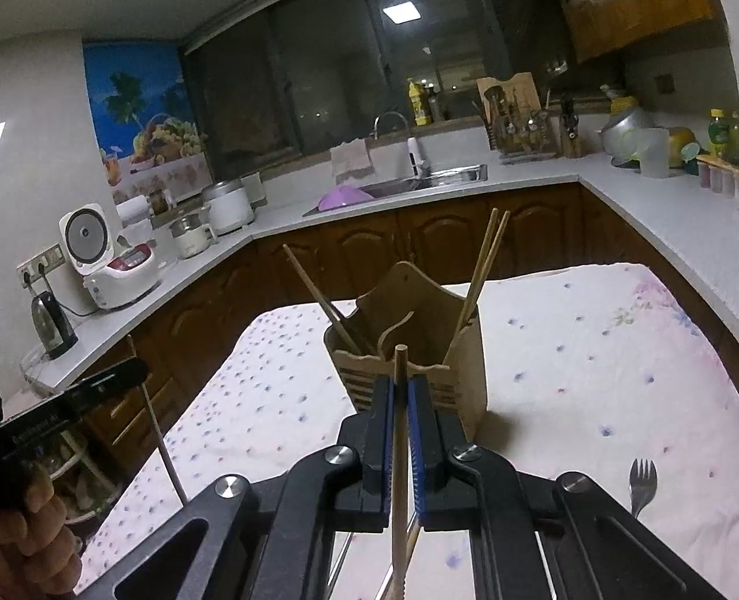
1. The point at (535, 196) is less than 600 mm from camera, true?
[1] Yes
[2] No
2
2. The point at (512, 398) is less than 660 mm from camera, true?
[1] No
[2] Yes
2
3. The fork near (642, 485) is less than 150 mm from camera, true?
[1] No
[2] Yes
1
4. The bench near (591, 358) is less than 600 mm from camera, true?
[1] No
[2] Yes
2
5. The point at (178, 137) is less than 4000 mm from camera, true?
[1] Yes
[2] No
1
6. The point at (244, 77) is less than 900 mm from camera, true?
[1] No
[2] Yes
1
